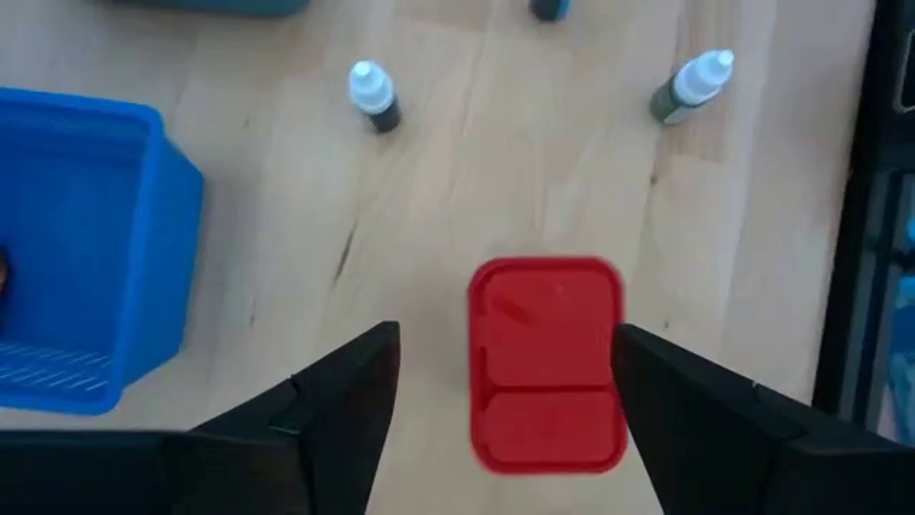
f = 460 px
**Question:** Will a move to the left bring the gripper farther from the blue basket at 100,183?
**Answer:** no

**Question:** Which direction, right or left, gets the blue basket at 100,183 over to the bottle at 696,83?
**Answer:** right

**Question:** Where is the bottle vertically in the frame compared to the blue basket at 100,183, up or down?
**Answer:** up

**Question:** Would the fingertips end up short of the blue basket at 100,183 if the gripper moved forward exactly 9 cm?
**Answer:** yes

